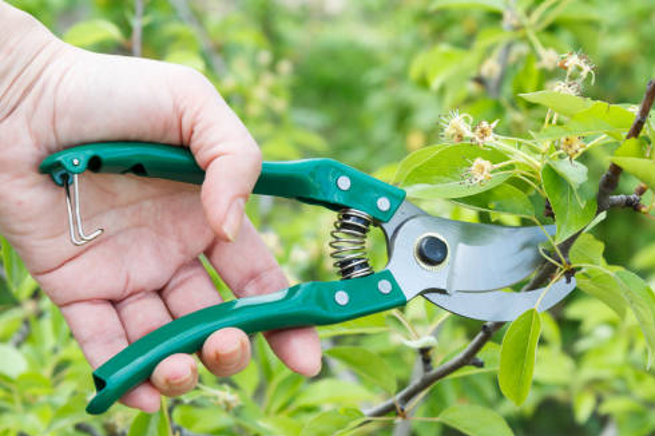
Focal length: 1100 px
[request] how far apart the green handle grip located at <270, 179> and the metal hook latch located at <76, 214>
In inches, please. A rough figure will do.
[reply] My estimate is 3 in.
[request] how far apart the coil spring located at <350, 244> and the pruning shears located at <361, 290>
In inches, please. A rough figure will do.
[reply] My estimate is 1 in.
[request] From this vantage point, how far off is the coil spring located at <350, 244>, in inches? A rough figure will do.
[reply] The coil spring located at <350, 244> sits about 16 in away.
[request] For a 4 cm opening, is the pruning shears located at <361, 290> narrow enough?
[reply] nope
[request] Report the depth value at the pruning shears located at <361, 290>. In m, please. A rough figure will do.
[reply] That's 0.39 m.
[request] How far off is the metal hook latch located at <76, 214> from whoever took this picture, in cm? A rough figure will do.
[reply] 39 cm or so.
